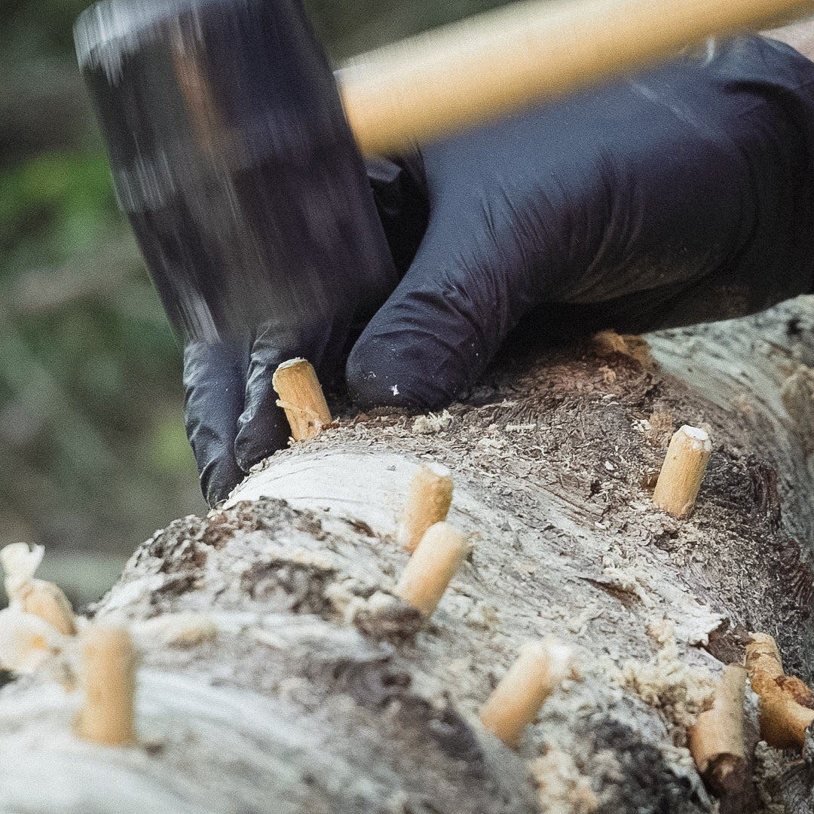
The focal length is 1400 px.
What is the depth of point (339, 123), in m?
0.301
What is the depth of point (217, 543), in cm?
25.8
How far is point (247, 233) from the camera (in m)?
0.298
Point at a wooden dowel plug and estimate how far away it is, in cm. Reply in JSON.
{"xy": [722, 734], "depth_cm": 25.4}
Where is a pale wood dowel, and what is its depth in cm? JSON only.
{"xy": [108, 686], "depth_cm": 20.2}
